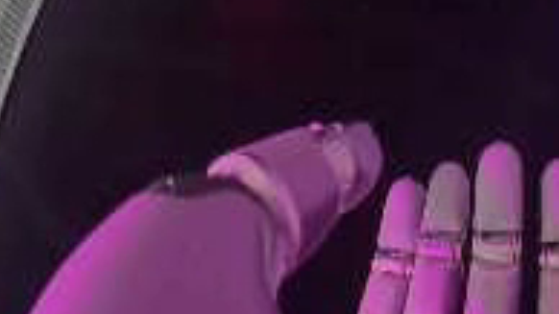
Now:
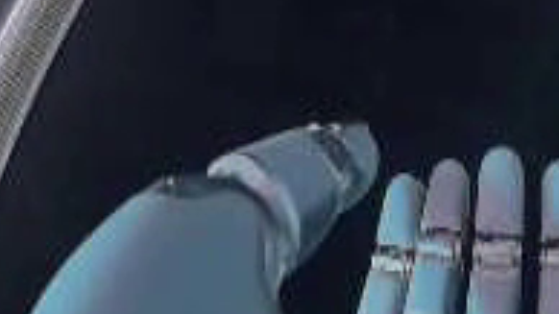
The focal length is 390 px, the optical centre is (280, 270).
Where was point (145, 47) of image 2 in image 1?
[120, 12]
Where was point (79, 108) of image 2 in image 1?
[57, 82]
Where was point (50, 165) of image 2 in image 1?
[32, 144]
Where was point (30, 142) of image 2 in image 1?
[10, 124]
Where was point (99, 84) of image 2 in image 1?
[76, 56]
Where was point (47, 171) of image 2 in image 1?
[30, 150]
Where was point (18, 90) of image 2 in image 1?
out of view
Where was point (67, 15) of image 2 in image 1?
out of view
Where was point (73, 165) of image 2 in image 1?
[55, 141]
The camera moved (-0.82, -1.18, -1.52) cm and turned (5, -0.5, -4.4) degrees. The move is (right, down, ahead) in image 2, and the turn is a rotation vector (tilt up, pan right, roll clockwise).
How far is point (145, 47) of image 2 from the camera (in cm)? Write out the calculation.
Match in image 1: (120, 12)
Lens distortion: too large to triangulate
Depth ≈ 104.2 cm
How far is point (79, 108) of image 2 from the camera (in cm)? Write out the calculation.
Match in image 1: (57, 82)
Lens distortion: too large to triangulate
Depth ≈ 108.1 cm
